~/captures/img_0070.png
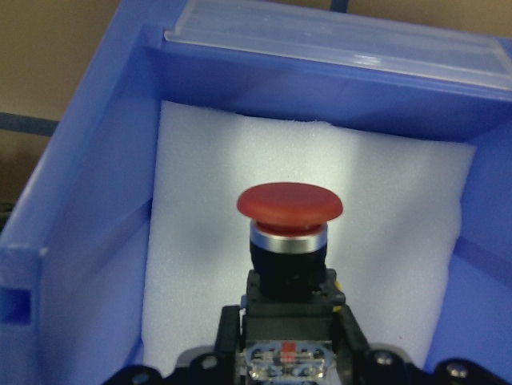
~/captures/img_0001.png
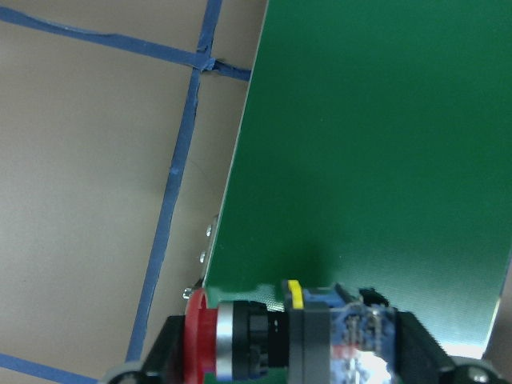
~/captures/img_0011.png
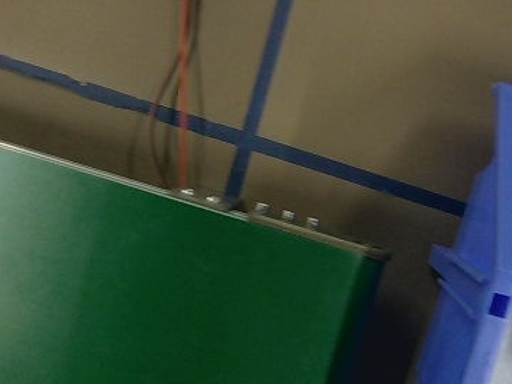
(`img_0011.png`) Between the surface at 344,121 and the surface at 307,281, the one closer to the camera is the surface at 307,281.
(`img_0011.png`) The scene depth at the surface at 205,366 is 361 mm.
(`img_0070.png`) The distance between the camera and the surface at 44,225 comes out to 97 mm.
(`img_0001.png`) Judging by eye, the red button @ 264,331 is 137 mm from the camera.
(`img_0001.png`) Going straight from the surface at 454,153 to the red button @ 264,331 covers 131 mm.
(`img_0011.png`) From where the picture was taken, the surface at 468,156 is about 412 mm away.
